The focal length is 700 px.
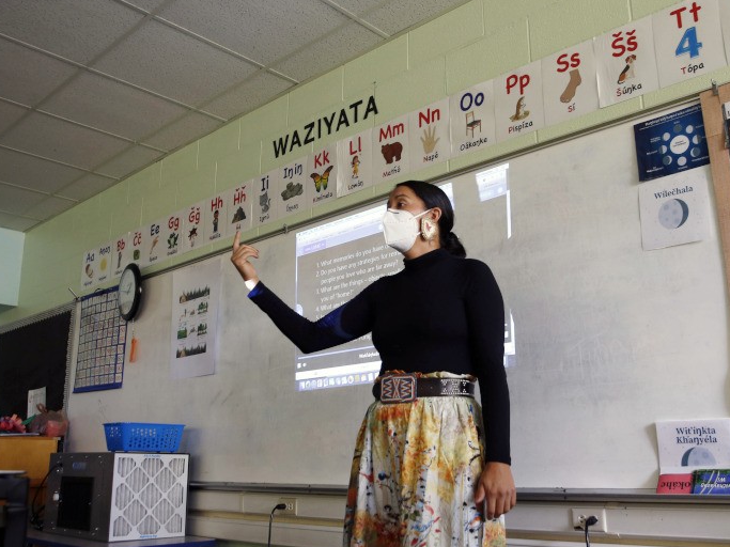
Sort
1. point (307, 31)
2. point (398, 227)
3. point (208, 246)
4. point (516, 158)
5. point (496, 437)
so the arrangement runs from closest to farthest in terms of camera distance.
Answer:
1. point (496, 437)
2. point (398, 227)
3. point (516, 158)
4. point (307, 31)
5. point (208, 246)

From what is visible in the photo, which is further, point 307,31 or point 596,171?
point 307,31

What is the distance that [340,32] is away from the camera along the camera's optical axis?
3115mm

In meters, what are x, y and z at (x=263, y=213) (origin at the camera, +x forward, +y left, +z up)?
(3.54, 0.51, 0.30)

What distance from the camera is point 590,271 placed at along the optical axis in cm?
218

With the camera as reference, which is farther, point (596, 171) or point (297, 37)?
point (297, 37)

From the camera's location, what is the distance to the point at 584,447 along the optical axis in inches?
81.8

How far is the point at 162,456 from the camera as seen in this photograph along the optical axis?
10.8 ft

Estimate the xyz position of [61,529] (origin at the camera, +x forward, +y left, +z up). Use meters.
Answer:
(3.34, 1.43, -1.21)

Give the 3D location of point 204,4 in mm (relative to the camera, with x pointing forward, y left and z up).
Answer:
(2973, 662, 1113)

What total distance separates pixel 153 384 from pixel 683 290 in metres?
2.96

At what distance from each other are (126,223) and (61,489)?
176 cm

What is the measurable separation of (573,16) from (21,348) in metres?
4.57

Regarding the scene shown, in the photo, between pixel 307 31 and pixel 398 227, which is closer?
pixel 398 227

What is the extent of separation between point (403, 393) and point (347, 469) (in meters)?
1.17

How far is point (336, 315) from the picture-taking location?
83.3 inches

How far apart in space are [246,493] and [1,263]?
3.48 m

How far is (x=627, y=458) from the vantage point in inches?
77.7

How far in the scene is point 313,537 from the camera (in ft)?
9.19

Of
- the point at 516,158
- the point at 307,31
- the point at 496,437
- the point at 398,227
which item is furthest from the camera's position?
the point at 307,31

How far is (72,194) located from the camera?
4.96 metres

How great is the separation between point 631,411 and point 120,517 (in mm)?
2217

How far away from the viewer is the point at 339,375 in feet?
9.52
